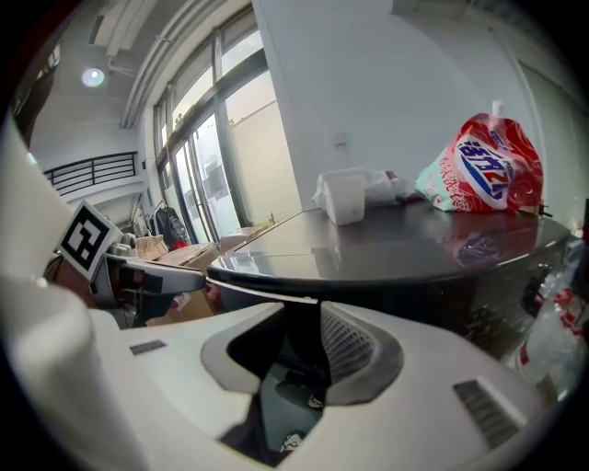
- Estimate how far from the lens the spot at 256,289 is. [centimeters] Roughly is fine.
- about 14 cm
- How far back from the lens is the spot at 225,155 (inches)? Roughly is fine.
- about 57 in
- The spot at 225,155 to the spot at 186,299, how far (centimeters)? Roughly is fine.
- about 170 cm
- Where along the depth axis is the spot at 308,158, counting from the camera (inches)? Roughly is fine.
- about 36 in
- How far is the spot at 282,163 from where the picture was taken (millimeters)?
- about 1265 mm
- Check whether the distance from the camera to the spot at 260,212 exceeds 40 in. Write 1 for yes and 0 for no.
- 1
